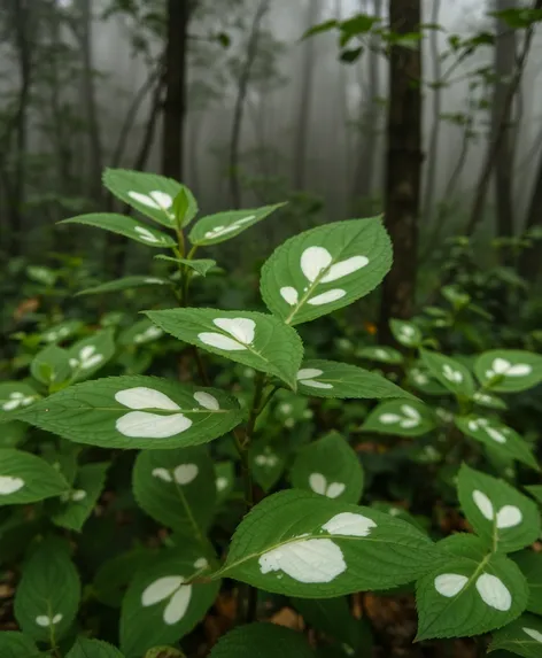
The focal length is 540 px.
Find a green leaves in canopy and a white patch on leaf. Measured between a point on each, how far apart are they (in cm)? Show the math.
Green leaves in canopy: at (136, 412), depth ≈ 26.5 cm
White patch on leaf: at (306, 560), depth ≈ 25.0 cm
Gap in the image plane ≈ 10.6 cm
Depth gap = 26.5 - 25.0 = 1.5 cm
Straight-line distance = √(gap in the image plane² + depth gap²) = √(10.6² + 1.5²) = 10.7 cm
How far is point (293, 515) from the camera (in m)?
0.275
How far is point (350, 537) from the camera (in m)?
0.256
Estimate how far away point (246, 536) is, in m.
0.266
